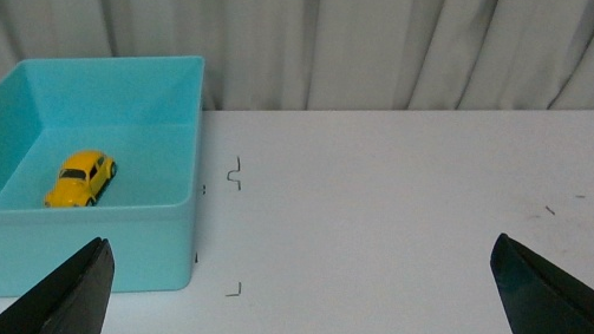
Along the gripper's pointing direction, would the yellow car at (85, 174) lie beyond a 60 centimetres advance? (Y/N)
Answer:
N
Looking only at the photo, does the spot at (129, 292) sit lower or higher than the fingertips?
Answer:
lower
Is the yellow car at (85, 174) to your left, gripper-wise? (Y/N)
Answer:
Y
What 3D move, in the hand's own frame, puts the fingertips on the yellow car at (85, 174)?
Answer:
17.6 centimetres left, 19.4 centimetres down, 31.7 centimetres forward
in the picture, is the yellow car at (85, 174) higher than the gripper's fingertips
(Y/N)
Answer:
Y
